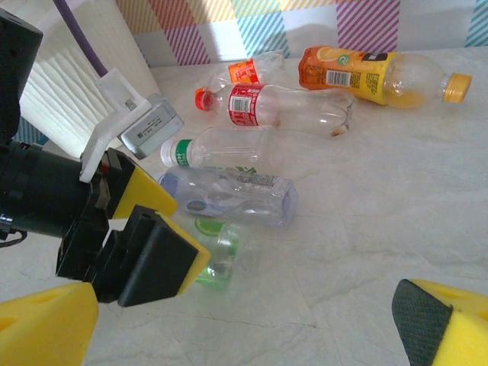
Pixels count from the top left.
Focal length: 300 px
### If a banner gradually covered the image from the top down, which of the small orange-label bottle at 248,70 or the green-capped bottle at 222,149 would be hidden first?
The small orange-label bottle.

### If an object at the centre and the orange juice bottle at 366,76 were listed from left to right, would the orange juice bottle at 366,76 be listed after or before the centre object?
After.

### If the robot was trying to centre the orange juice bottle at 366,76, did its aim overshoot to the left?
Yes.

### Scanning the photo from top to bottom, which of the green-capped bottle at 222,149 or the small orange-label bottle at 248,70 would you reach last?
The green-capped bottle.

